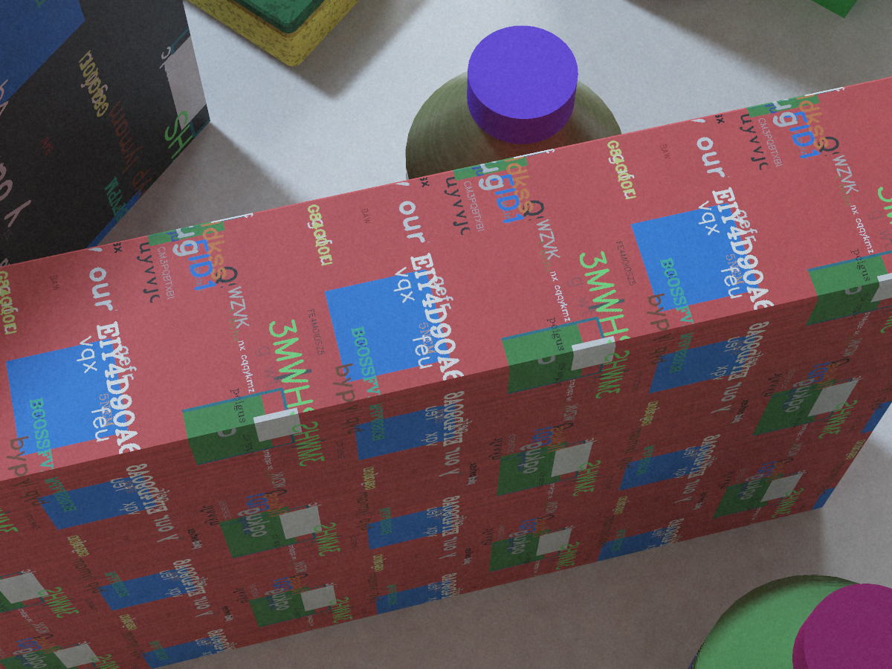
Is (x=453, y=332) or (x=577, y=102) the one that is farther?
(x=577, y=102)

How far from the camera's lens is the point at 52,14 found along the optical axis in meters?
0.487

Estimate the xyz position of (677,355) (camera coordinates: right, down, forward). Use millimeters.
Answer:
(55, 5, 397)

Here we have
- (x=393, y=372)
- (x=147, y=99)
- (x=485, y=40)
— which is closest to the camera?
(x=393, y=372)

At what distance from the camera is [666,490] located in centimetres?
49.3

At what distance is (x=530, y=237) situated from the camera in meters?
0.392

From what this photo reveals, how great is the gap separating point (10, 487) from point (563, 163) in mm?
148

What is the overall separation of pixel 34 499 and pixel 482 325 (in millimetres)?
109

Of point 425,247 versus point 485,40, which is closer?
point 425,247

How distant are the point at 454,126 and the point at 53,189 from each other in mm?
149

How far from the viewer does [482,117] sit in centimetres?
45.5

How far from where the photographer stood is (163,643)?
50.9cm

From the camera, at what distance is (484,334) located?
1.252 ft

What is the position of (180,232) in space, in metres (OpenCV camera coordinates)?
(-0.062, -0.024, 0.392)

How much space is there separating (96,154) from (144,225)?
0.155ft

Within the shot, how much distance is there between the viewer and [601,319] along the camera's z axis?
1.258 ft

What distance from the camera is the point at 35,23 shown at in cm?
48.2

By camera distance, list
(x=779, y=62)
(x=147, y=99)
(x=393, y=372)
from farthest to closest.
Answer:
(x=779, y=62) → (x=147, y=99) → (x=393, y=372)

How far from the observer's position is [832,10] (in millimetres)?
637

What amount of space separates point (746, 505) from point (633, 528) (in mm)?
38

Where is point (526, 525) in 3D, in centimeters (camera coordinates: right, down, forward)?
(2.4, 5.6, 49.1)

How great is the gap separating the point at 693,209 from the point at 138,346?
0.438 ft
